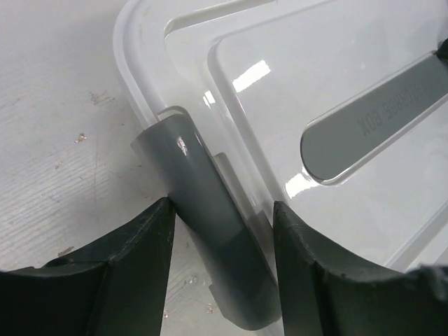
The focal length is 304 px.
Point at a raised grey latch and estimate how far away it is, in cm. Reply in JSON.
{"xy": [209, 211], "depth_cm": 12.5}
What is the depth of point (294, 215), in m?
0.12
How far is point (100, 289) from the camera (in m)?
0.06
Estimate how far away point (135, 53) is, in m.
0.12
